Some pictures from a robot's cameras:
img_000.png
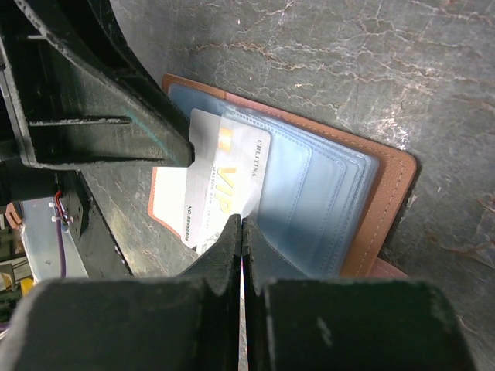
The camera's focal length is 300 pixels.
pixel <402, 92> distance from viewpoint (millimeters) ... 103
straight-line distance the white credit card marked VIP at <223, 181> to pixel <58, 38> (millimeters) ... 99
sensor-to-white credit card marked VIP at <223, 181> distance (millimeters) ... 158
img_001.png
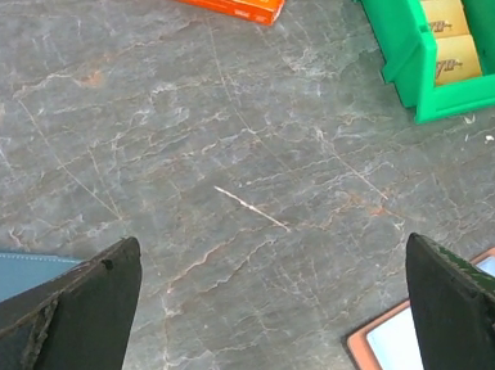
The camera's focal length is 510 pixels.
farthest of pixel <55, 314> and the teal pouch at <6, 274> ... teal pouch at <6, 274>
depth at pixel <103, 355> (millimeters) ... 119
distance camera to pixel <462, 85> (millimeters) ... 405
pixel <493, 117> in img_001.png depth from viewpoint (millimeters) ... 456
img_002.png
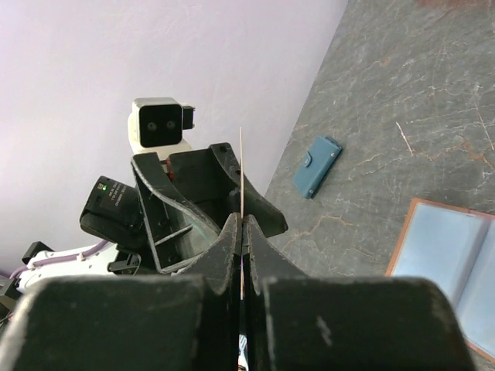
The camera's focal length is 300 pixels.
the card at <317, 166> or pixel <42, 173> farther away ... pixel <42, 173>
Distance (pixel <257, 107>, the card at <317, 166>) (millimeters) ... 318
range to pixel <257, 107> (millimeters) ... 778
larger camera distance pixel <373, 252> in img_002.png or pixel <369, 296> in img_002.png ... pixel <373, 252> in img_002.png
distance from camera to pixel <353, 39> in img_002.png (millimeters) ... 610
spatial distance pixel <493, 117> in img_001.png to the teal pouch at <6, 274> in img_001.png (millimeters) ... 424
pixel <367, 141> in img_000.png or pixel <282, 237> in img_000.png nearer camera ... pixel <367, 141> in img_000.png
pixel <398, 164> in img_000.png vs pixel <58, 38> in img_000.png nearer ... pixel <398, 164> in img_000.png
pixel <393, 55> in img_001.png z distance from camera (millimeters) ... 428
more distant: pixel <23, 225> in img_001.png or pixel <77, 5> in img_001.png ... pixel <77, 5> in img_001.png
